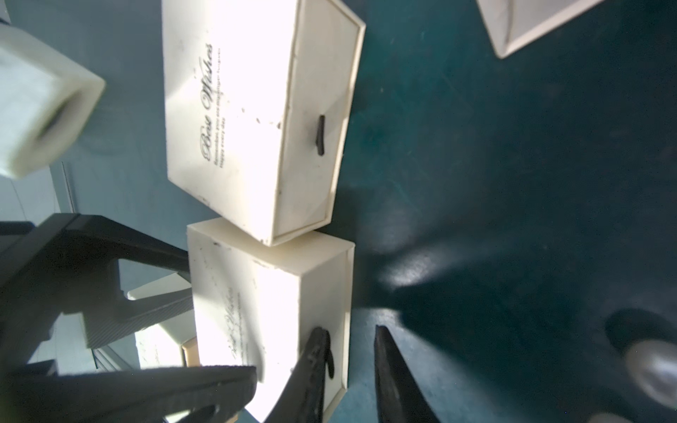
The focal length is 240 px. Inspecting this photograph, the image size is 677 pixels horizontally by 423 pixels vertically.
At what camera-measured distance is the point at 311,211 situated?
100mm

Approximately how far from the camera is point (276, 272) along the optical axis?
3.36 inches

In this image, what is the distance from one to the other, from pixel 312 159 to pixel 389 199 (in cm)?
3.4

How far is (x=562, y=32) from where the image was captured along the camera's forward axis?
64mm

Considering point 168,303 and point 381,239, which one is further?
point 168,303

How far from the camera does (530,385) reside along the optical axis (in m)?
0.080

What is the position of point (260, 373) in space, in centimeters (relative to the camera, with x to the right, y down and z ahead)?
(-3.4, 6.7, 10.3)

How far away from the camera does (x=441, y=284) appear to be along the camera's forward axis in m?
0.091

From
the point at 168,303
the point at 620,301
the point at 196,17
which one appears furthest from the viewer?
the point at 168,303

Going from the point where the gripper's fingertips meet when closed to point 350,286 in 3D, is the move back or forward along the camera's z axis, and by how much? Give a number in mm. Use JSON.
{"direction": "forward", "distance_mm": 17}

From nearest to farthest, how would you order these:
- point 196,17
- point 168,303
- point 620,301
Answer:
point 620,301 → point 196,17 → point 168,303

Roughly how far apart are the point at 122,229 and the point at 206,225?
5.6cm

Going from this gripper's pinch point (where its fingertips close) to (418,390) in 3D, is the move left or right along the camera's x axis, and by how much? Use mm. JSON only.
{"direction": "right", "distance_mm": 21}

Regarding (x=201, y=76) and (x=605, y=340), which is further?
(x=201, y=76)

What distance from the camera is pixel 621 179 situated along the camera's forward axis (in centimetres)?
6.2

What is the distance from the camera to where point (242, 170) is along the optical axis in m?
0.088

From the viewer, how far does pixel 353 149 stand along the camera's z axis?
0.103 m

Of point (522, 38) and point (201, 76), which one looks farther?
point (201, 76)

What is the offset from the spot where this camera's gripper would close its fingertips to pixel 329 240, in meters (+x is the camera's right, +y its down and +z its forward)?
(-0.005, -0.037, 0.014)

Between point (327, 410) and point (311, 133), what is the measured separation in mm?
119

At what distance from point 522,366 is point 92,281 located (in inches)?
7.86

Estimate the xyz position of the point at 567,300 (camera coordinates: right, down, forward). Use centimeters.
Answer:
(6.9, 2.6, 7.2)

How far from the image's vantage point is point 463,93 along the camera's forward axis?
0.079 meters

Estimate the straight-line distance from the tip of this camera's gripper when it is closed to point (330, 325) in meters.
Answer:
0.010

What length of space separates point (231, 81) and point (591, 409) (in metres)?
0.153

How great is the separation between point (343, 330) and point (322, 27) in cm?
11.5

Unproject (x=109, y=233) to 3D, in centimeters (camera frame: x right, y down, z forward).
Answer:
(-12.1, 1.2, 12.5)
